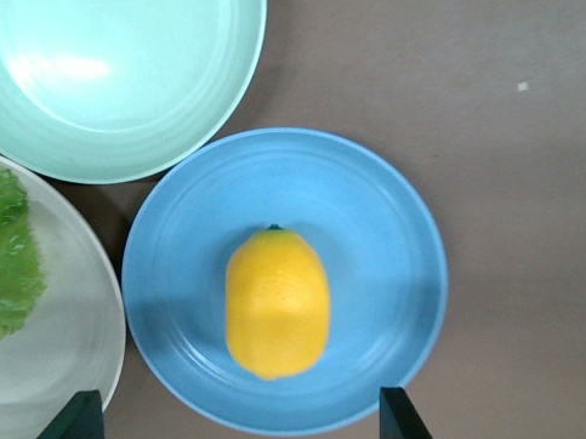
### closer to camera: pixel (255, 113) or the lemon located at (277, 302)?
the lemon located at (277, 302)

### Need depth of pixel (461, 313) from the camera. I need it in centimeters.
32.2 centimeters

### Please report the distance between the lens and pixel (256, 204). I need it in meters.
0.295 meters

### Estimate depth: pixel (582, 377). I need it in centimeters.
33.1 centimeters

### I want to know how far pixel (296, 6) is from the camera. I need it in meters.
0.280 meters

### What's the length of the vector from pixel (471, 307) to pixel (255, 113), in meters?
0.193 meters

